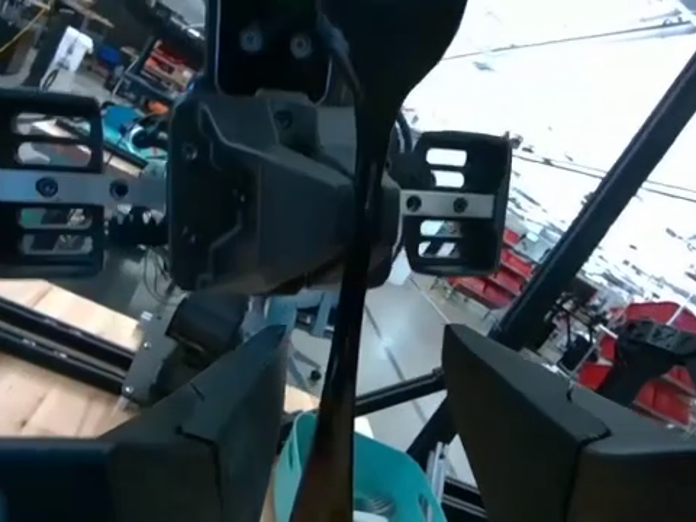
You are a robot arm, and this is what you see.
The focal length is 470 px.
Taking 8cm as the threshold, is pixel (254, 225) beyond it from the camera?
(A) Yes
(B) No
Answer: A
Which object, pixel (480, 67) or pixel (618, 451), has more distance to the camera?
(A) pixel (480, 67)
(B) pixel (618, 451)
Answer: A
Which one is closer up, pixel (181, 413) or pixel (569, 38)?
(A) pixel (181, 413)
(B) pixel (569, 38)
Answer: A
